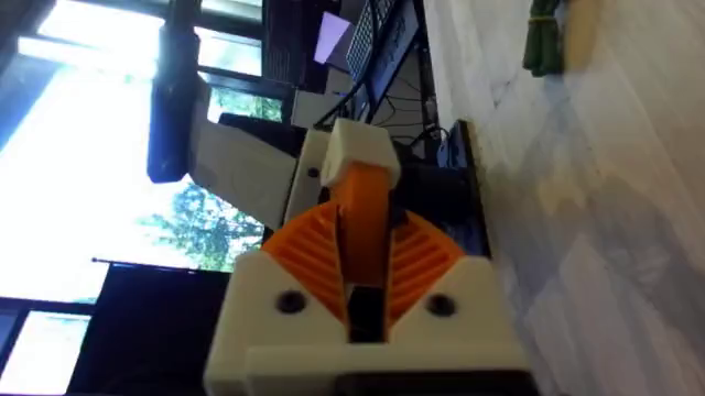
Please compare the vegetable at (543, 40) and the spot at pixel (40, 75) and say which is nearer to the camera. the vegetable at (543, 40)
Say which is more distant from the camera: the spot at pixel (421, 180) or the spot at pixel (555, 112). the spot at pixel (421, 180)
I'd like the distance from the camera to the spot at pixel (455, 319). approx. 135 mm
